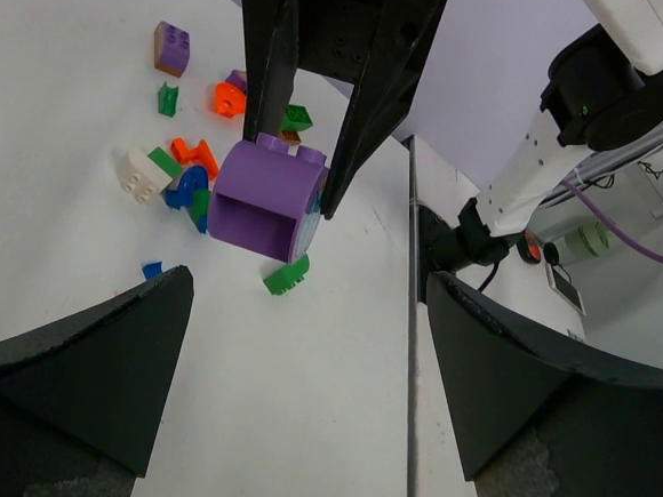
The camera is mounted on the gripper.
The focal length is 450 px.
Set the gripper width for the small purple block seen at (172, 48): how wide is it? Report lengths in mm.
39 millimeters, roughly.
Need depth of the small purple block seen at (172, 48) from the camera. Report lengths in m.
Its depth is about 0.505 meters.
